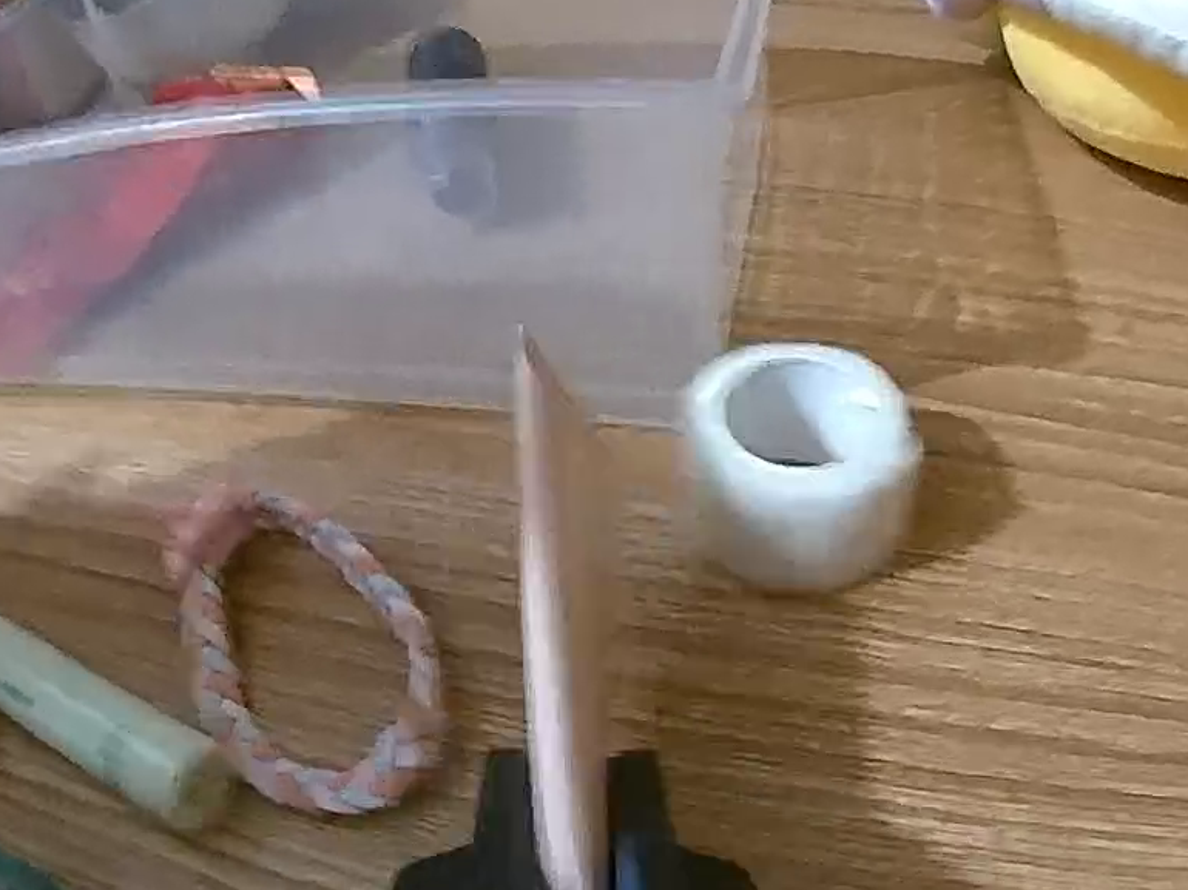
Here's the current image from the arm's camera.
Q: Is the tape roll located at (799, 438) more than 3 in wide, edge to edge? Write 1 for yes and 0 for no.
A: 0
